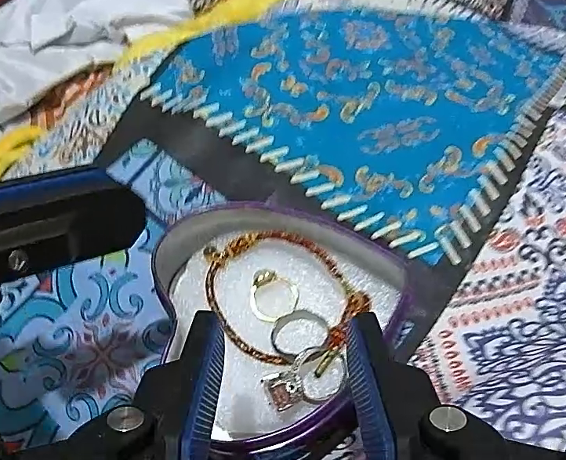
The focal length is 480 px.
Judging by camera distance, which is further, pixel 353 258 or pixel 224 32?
pixel 224 32

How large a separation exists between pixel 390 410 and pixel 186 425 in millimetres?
36

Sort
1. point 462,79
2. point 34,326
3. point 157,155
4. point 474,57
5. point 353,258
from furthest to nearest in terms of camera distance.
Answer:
point 474,57 > point 462,79 > point 157,155 > point 34,326 > point 353,258

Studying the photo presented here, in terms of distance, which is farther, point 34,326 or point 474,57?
point 474,57

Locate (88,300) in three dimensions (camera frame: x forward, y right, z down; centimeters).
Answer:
(21.3, -9.1, 3.4)

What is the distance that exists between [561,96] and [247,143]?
0.698ft

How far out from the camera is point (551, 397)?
5.22 inches

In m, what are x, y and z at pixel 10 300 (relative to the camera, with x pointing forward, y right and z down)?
(0.230, -0.147, 0.039)

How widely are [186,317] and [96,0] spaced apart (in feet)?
2.449

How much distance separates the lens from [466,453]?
2.67 inches

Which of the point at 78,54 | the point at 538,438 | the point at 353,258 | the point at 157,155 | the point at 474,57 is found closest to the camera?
the point at 538,438

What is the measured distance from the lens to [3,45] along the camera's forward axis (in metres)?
0.628

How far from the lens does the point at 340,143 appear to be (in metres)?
0.258

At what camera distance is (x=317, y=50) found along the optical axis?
0.946ft

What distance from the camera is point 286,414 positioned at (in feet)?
0.497

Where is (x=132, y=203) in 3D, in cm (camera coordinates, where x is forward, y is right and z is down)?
(12.1, -3.9, -0.7)

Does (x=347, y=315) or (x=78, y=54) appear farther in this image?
(x=78, y=54)

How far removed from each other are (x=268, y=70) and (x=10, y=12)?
0.642 meters

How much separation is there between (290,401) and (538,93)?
0.823 feet

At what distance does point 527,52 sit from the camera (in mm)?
334

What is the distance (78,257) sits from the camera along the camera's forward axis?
0.107 meters

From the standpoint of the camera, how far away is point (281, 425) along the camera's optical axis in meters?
0.149

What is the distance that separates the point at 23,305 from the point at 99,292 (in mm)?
52
